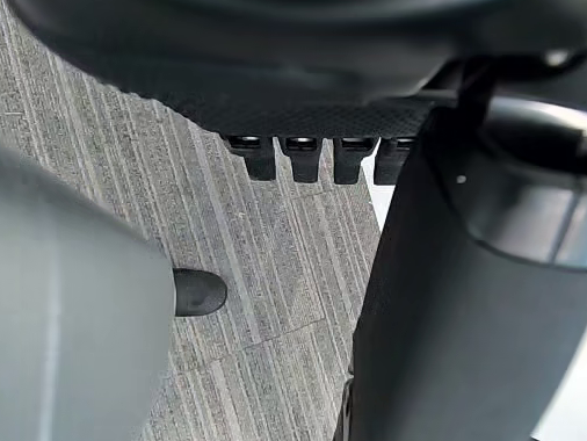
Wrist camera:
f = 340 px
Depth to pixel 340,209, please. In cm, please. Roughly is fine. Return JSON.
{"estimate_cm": 63}
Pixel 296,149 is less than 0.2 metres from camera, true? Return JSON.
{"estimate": true}
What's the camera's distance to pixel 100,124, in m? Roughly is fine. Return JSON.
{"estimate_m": 0.55}
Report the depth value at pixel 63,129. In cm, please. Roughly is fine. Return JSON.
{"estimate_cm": 54}
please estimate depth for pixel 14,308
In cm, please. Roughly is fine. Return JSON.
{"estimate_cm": 14}
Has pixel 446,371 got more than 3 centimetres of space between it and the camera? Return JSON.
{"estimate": true}
